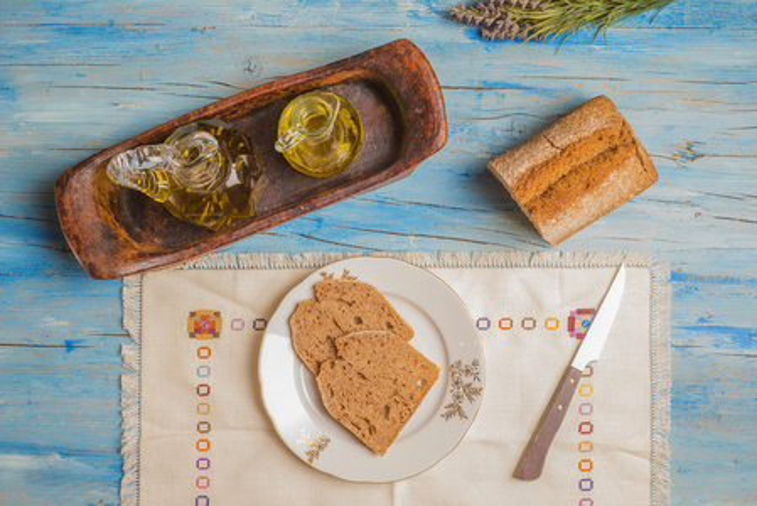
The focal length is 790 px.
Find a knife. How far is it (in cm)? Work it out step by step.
Position in the image: (570, 382)
Opposite edges: (523, 479), (624, 267)
Size in the image = sqrt((624 - 523)**2 + (479 - 267)**2) = 235 px
Physical size ~ 21.8 cm
Depth = focal length * physical size / size in the image = 790 * 21.8 / 235 = 73.3 cm
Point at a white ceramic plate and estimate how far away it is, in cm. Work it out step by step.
Position in the image: (429, 339)
Opposite edges: (282, 437), (472, 321)
Size in the image = sqrt((472 - 282)**2 + (437 - 321)**2) = 223 px
Physical size ~ 20.4 cm
Depth = focal length * physical size / size in the image = 790 * 20.4 / 223 = 72.3 cm
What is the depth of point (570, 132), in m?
0.699
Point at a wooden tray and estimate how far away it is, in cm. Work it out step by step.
Position in the image: (289, 193)
Opposite edges: (69, 240), (440, 88)
Size in the image = sqrt((440 - 69)**2 + (240 - 88)**2) = 401 px
Physical size ~ 33.8 cm
Depth = focal length * physical size / size in the image = 790 * 33.8 / 401 = 66.6 cm
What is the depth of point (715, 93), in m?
0.743
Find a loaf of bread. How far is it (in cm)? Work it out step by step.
Position in the image: (575, 169)
Opposite edges: (515, 199), (638, 140)
Size in the image = sqrt((638 - 515)**2 + (199 - 140)**2) = 136 px
Physical size ~ 12.0 cm
Depth = focal length * physical size / size in the image = 790 * 12.0 / 136 = 69.7 cm
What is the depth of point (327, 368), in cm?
72.2
